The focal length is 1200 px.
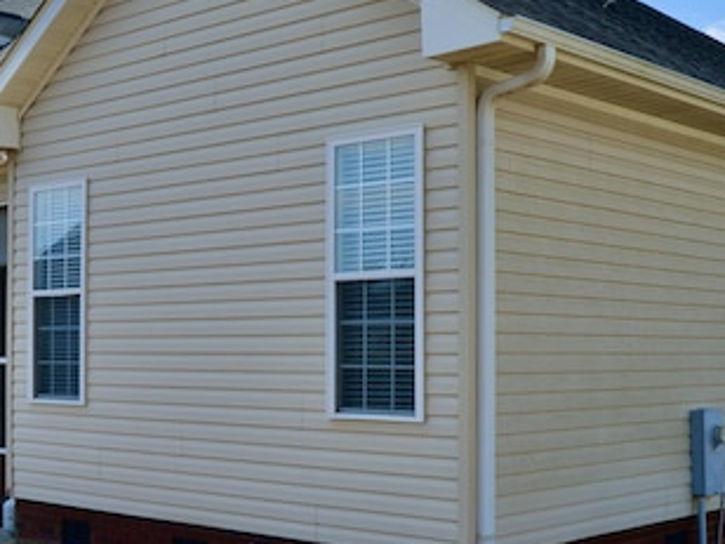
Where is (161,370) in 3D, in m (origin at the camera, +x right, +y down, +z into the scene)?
(-1.50, 0.74, 8.85)

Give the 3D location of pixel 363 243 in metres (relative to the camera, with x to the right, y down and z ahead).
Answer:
(0.01, -0.18, 7.64)

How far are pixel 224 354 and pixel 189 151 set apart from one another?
153cm

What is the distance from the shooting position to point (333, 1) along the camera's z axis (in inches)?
311

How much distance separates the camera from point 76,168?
31.6 feet

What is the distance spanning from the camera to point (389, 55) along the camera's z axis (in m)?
7.58

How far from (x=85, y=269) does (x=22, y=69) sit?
175cm

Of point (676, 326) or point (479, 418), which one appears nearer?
point (479, 418)

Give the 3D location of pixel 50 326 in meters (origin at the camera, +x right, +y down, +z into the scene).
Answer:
(-2.61, 0.45, 9.90)

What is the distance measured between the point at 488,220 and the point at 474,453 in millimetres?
1390

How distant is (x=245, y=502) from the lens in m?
8.23

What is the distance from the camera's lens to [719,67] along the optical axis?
11452mm

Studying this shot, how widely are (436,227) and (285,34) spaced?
1.89m

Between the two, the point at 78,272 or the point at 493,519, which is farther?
the point at 78,272

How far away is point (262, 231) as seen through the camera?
26.9ft

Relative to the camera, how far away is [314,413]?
779cm

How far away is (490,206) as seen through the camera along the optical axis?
23.7ft

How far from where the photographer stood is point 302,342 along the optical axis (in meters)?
7.89

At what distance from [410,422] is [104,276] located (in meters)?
3.23

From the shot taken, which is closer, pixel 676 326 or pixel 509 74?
pixel 509 74

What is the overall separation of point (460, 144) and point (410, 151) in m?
0.40
